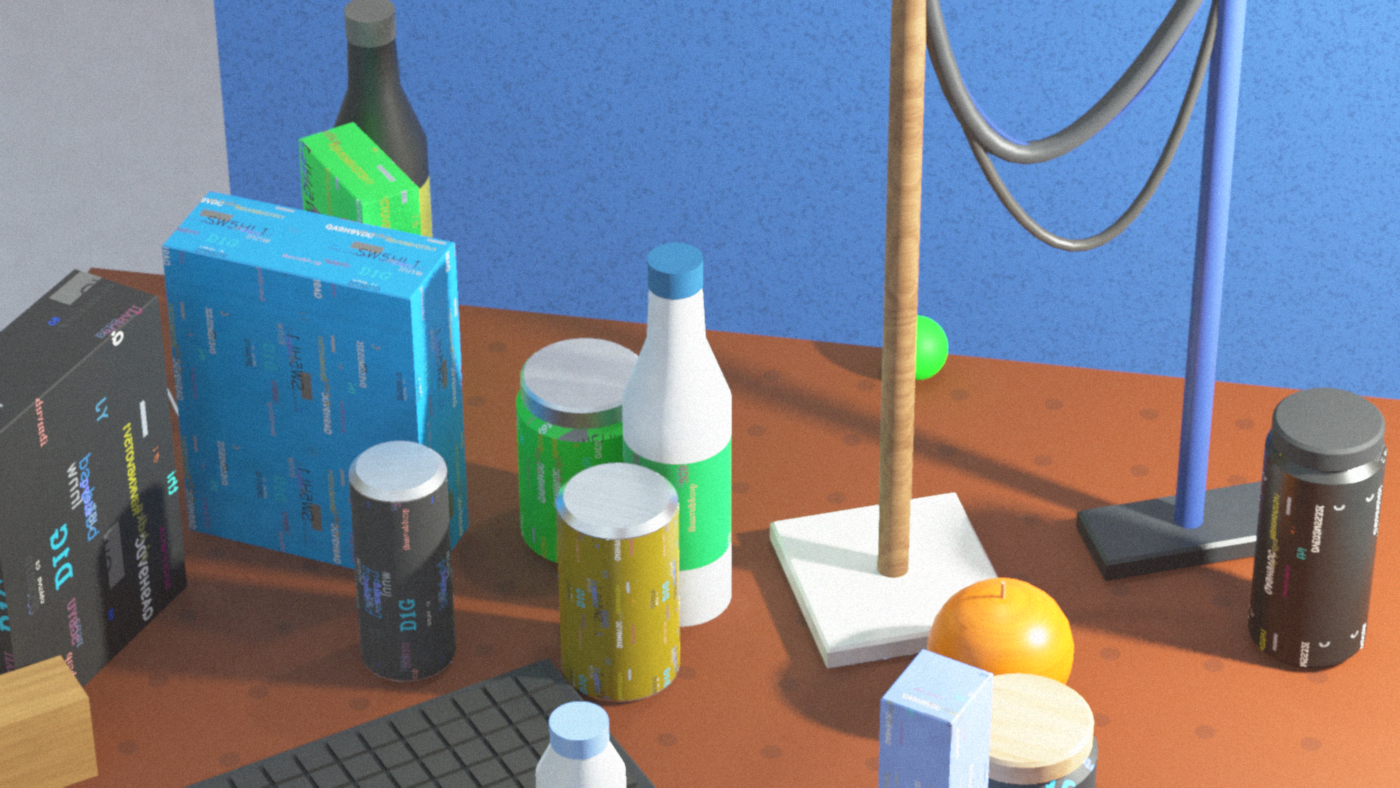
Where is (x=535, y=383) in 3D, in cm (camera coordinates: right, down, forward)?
(-9.3, -0.6, 232.0)

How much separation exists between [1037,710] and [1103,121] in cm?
32.3

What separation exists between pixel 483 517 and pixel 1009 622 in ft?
1.164

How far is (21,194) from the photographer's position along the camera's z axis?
4.003 m

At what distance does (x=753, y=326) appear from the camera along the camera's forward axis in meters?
2.958

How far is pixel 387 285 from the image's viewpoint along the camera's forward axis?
7.376ft

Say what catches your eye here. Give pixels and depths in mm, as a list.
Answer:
- jar [1040, 735]: 2085 mm

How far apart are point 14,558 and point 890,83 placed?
0.527 meters

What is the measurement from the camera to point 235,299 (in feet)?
7.494

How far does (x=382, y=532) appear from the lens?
2221mm

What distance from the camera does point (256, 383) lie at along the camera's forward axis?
7.592 ft

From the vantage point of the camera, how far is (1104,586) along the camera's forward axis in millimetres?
2353

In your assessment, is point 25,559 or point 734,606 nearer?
point 25,559

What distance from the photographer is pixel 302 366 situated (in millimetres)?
2294

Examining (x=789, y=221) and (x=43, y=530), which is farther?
(x=789, y=221)

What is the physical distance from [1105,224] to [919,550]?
0.560 m

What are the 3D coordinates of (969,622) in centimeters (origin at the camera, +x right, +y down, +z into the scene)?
(14.5, 12.3, 222.0)
